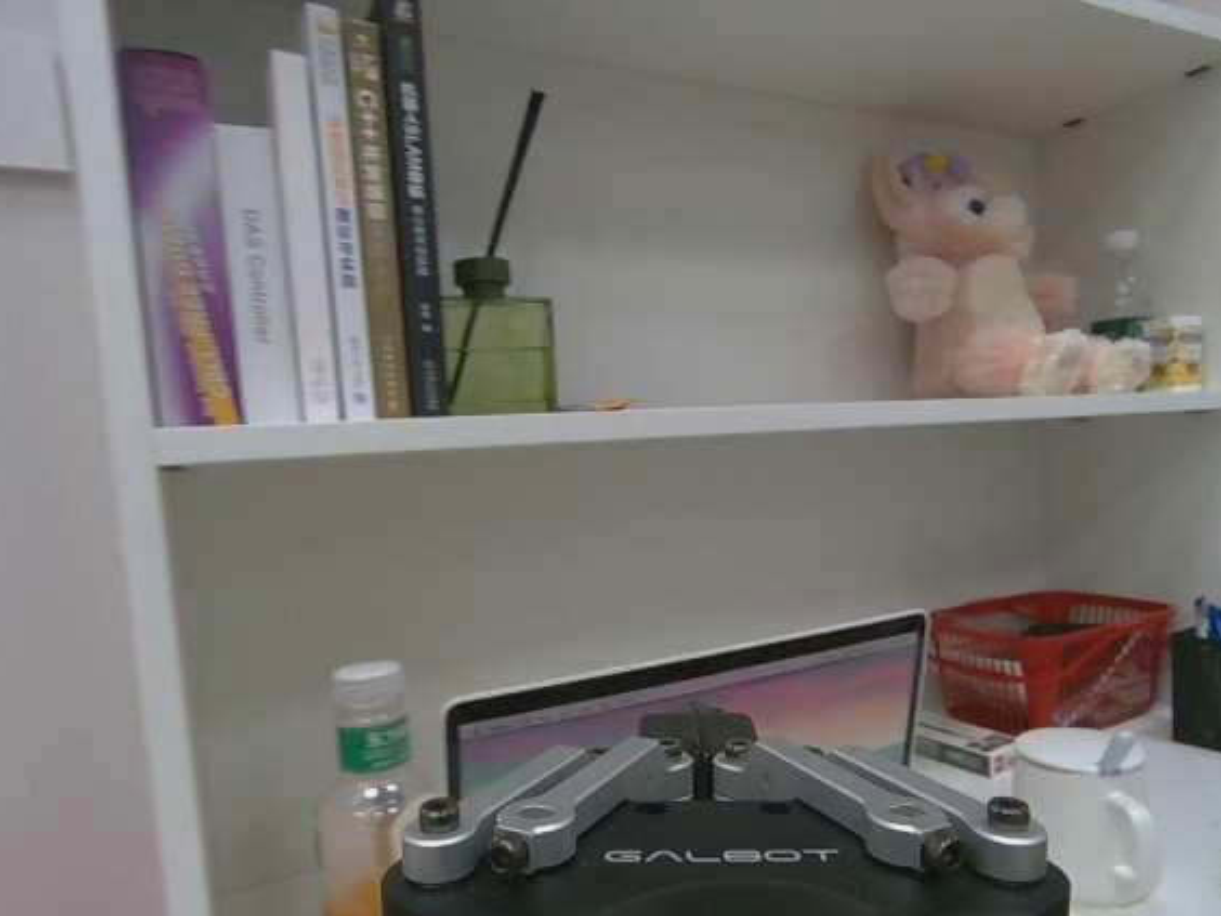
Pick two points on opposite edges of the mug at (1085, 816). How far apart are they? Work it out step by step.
Physical size ≈ 11.7 cm
Edge pixels: (1071, 728), (1100, 903)
Apparent size = sqrt((1100 - 1071)^2 + (903 - 728)^2) = 177 px
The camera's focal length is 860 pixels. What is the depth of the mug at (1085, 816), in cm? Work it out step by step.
Depth = focal length * physical size / apparent size = 860 * 11.7 / 177 = 56.8 cm
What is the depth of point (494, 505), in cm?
74.5
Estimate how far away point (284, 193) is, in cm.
48.2
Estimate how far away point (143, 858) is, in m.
0.640
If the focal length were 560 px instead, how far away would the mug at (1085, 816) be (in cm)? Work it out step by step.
Depth = focal length * physical size / apparent size = 560 * 11.7 / 177 = 37.0 cm
